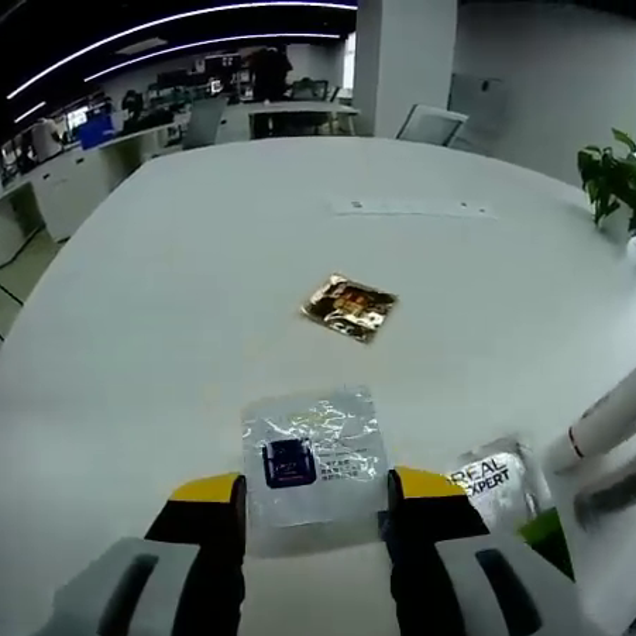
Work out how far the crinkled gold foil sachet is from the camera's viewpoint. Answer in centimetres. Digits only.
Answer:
25.2
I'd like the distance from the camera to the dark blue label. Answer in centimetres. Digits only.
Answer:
11.6
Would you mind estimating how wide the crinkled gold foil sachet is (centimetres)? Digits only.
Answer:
6.6
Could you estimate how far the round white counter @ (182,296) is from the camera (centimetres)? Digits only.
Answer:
26.1
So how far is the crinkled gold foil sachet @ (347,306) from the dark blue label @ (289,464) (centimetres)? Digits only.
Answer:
16.2
